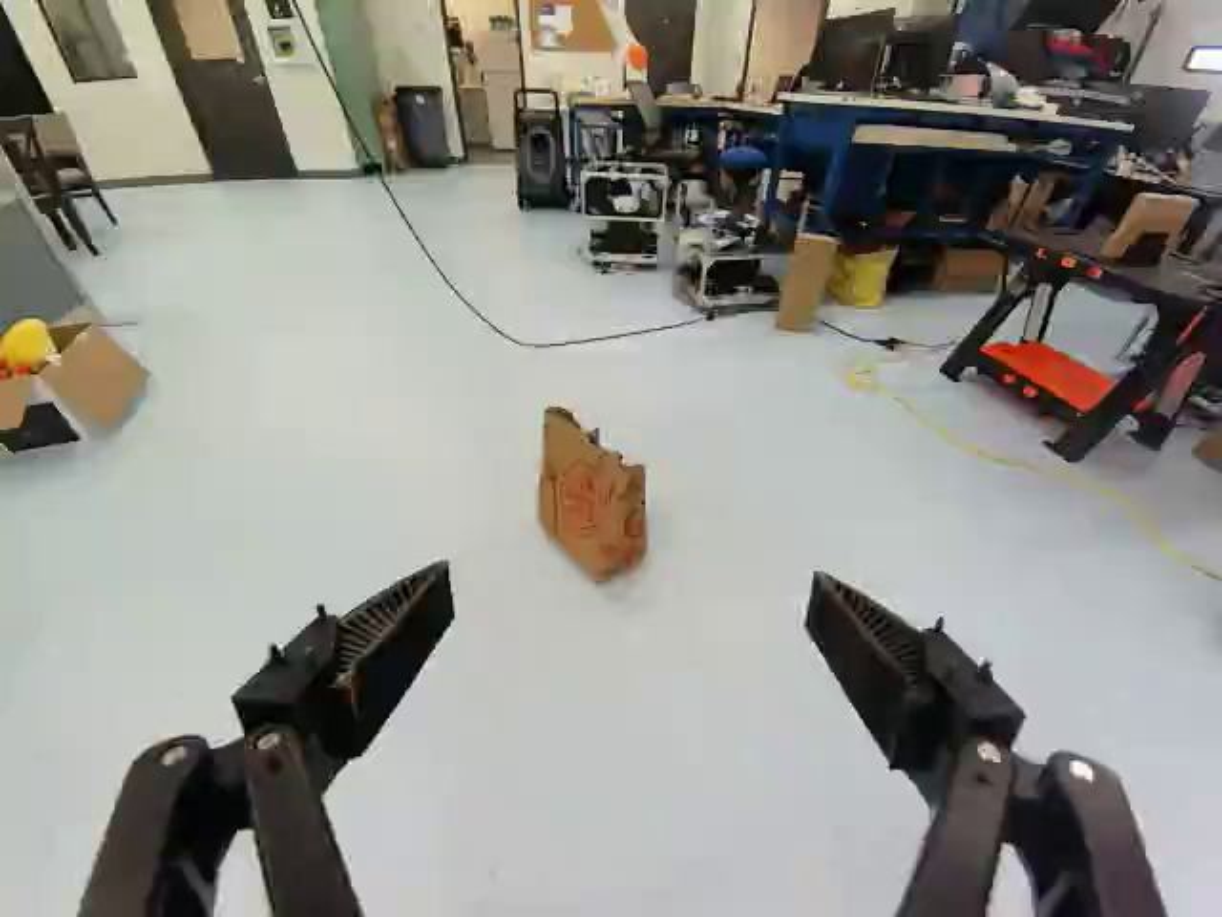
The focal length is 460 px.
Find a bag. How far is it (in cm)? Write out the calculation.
Location: (594, 499)
Opposite edges: (592, 432), (592, 579)
Size in pixels = 579 - 432 = 147 px
Real size ~ 37.7 cm
Depth = focal length * real size / size in pixels = 460 * 37.7 / 147 = 118.0 cm
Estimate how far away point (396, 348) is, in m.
2.159
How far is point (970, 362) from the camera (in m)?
1.969
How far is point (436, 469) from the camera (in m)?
1.509
